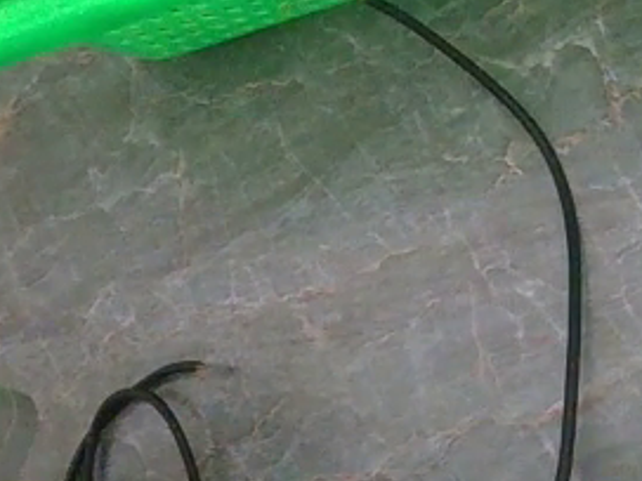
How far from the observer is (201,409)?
0.930 feet

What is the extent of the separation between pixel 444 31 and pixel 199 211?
0.313 feet

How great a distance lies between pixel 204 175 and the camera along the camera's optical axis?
29.8cm

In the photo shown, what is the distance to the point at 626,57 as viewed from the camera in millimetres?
251

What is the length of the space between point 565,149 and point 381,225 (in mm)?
56

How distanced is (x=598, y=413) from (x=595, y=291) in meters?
0.031

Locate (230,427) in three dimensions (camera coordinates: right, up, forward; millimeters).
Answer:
(-27, -56, 278)

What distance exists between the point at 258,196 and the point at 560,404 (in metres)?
0.109

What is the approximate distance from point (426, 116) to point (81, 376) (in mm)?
139

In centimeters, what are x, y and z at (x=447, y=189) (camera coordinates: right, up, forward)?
(3.6, 1.5, 26.5)

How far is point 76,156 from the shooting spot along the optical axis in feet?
1.050

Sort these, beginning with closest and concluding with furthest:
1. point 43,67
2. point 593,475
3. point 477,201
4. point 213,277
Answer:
point 593,475 < point 477,201 < point 213,277 < point 43,67

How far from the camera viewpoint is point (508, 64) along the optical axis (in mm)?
264

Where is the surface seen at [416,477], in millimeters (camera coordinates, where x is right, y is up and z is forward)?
(26, -64, 254)

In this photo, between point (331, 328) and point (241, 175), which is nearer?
point (331, 328)

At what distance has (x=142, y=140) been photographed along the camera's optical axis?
31.0cm

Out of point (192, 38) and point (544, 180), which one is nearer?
point (544, 180)

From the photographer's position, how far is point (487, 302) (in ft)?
0.835

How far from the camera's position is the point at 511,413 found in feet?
0.810

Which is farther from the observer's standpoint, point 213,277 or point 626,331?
point 213,277

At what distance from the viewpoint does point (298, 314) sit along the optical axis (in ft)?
0.905

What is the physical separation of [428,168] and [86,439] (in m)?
0.137

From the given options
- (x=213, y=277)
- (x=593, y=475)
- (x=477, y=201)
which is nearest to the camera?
(x=593, y=475)
